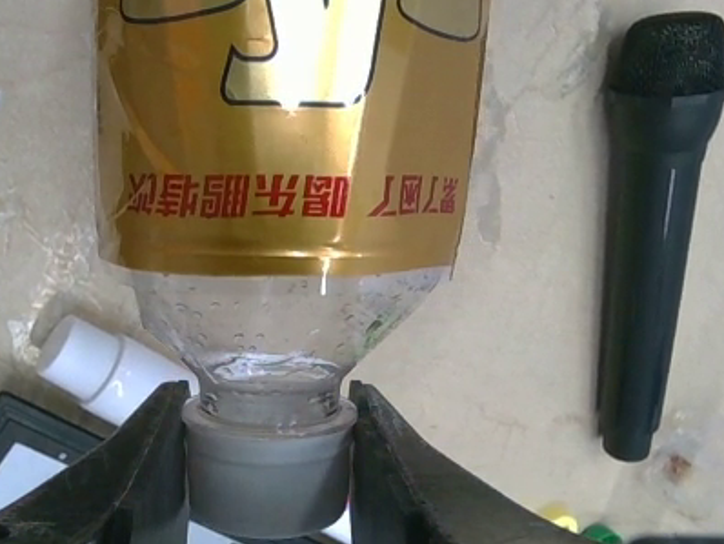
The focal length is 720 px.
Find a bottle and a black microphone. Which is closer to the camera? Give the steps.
Bottle: at (293, 10), depth ≈ 8.9 cm
Black microphone: at (670, 90), depth ≈ 29.8 cm
Comparison: 8.9 < 29.8
Closer to the camera: bottle
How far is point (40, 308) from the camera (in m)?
0.269
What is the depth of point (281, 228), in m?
0.095
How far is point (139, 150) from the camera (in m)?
0.099
